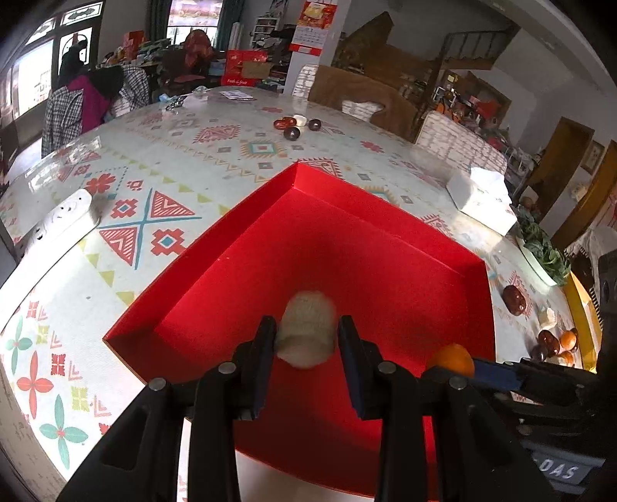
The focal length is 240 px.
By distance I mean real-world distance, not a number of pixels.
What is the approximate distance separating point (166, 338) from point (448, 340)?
0.220 metres

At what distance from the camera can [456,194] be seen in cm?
37.2

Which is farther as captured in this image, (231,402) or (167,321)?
(167,321)

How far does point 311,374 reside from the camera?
0.446ft

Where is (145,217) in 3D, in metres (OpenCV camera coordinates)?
(-0.155, -0.042, 0.187)

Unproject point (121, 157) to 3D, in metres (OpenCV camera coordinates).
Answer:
(-0.273, -0.151, 0.243)

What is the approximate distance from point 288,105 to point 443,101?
7.917 ft

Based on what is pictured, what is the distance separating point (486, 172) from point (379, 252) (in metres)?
0.336

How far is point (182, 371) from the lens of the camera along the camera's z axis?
11.6cm

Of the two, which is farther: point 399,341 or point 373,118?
point 373,118

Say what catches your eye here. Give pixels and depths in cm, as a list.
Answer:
- red tray (201, 267): 15.6 cm
- table (116, 239): 16.2 cm
- pale fuzzy fruit (307, 328): 10.7 cm

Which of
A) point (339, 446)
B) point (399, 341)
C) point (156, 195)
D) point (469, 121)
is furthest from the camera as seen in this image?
point (469, 121)

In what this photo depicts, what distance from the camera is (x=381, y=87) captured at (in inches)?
26.25

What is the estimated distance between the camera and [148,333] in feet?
0.396

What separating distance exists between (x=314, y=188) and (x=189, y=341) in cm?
19.3

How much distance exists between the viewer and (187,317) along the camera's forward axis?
0.455 ft

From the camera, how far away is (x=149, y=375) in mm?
106

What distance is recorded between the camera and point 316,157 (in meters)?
0.335
